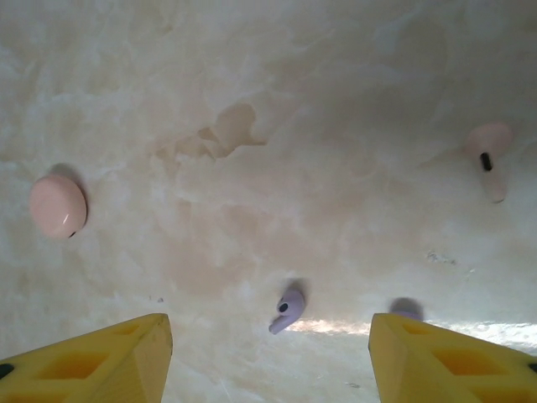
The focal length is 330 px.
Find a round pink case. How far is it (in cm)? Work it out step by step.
Position in the image: (57, 206)
Edges: (58, 175), (58, 238)
Span in pixels = 238 - 175 = 63 px
True span ≈ 4.8 cm
Depth = focal length × true span / span in pixels = 330 × 4.8 / 63 = 25.1 cm
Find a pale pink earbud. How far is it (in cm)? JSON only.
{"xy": [489, 159], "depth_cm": 13.0}
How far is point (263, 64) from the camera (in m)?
0.18
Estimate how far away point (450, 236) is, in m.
0.15
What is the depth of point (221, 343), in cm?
21.4
